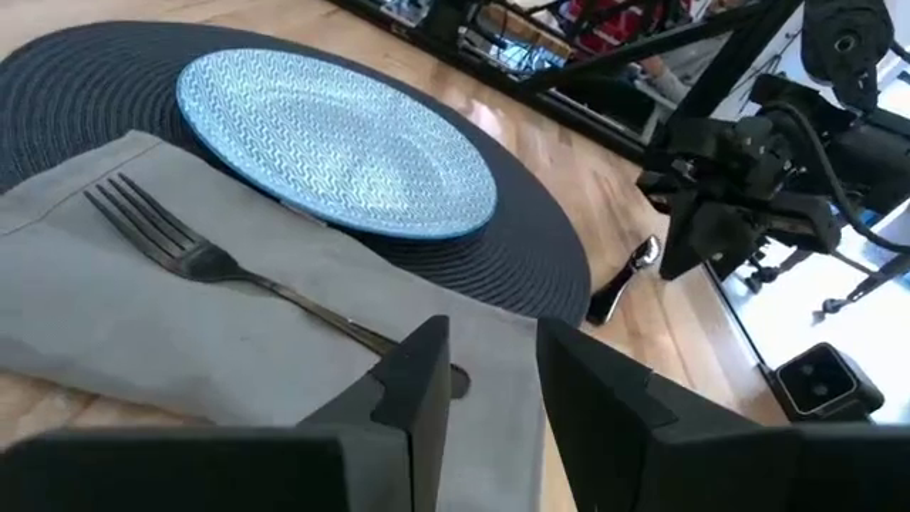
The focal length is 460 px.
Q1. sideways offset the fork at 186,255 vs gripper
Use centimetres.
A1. left 12.6 cm

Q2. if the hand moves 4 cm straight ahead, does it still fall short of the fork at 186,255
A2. yes

